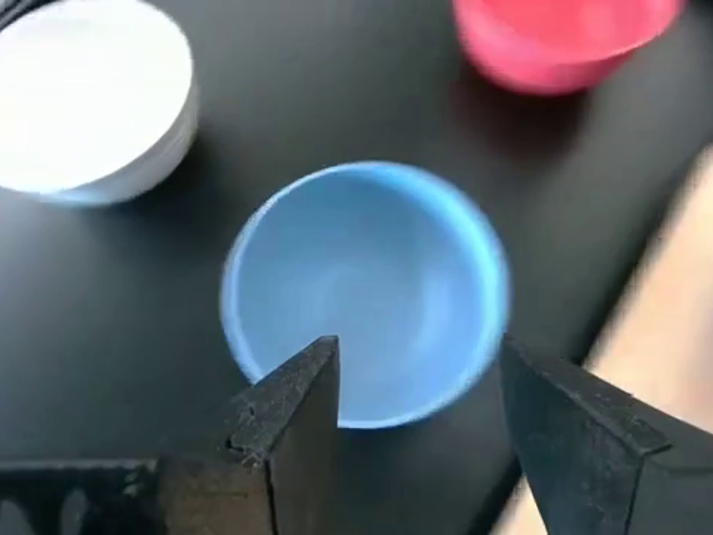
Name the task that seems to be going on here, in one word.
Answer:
Grasping
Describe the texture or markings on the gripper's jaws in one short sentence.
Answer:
The dark jaws look scuffed and worn, with rough, speckled edges.
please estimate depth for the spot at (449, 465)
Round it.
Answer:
11 in
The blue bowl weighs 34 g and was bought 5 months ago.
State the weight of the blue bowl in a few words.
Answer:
34 g
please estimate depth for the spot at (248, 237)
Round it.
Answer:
11 in
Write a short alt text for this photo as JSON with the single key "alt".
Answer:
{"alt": "A gripper's dark jaws reaching toward a round blue bowl on a dark surface, with a white container and a pink one nearby"}
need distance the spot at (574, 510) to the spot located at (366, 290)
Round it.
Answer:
10 in
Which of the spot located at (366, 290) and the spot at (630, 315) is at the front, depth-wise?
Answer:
the spot at (630, 315)
